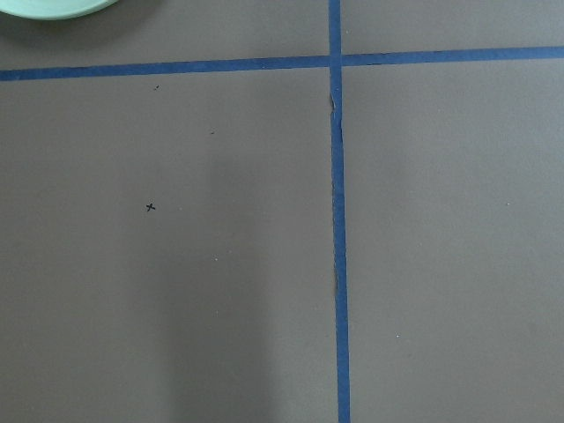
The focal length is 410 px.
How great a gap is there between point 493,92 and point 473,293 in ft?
0.575

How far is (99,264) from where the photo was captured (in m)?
0.366

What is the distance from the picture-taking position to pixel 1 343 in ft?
1.207

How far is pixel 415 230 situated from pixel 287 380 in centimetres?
17.2

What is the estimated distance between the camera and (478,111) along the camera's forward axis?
0.354 m

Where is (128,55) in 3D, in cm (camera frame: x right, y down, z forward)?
(-14.0, -14.0, 36.8)

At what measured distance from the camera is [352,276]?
0.356 metres

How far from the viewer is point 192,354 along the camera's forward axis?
1.183ft

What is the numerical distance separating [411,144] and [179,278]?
9.33 inches

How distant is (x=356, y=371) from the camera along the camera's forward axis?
13.94 inches

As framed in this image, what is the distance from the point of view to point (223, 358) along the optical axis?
0.359 m

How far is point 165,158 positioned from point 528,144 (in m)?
0.318

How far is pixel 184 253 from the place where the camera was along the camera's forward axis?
1.191 ft

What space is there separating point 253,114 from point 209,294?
0.165 m

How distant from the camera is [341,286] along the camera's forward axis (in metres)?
0.356

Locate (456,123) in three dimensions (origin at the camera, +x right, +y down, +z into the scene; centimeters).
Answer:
(15.1, -7.5, 35.5)

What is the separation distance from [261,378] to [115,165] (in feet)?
0.755

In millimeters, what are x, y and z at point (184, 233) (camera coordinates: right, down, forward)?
(-88, 20, 363)
